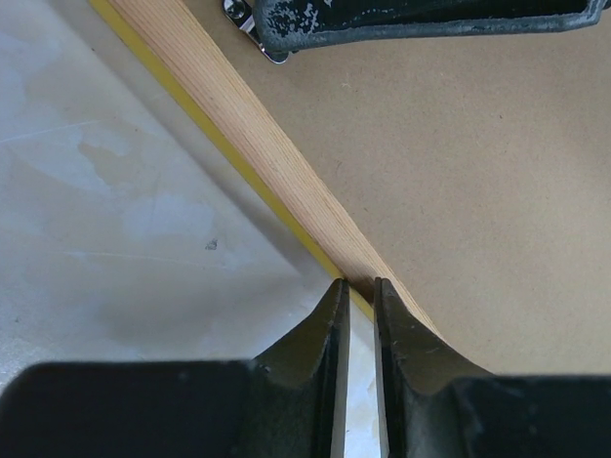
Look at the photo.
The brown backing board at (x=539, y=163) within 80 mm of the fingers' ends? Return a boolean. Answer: False
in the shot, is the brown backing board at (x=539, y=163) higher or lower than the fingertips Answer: Higher
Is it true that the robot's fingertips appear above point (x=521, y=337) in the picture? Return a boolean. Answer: True
